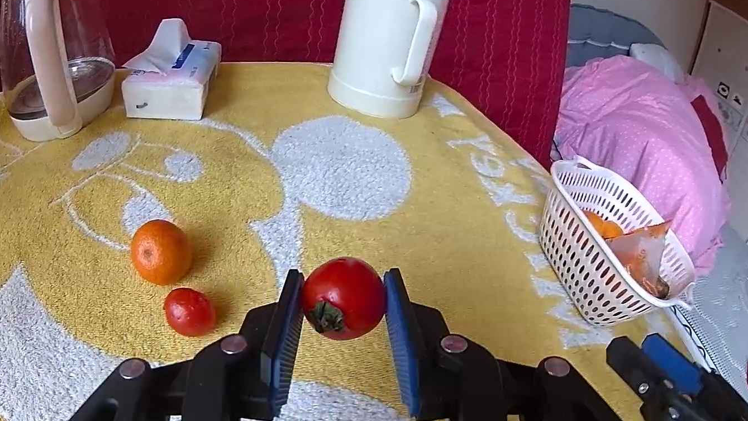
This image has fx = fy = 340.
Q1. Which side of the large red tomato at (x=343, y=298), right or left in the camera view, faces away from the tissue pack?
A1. right

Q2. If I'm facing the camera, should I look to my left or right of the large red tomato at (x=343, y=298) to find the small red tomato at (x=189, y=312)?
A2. right

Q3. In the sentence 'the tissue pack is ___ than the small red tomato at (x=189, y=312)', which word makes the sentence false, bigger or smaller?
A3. smaller

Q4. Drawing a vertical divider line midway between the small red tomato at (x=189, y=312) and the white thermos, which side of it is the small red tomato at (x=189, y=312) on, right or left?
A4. left

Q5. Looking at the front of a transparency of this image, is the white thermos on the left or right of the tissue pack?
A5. right

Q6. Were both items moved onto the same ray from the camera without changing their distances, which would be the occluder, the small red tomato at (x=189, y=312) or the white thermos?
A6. the small red tomato

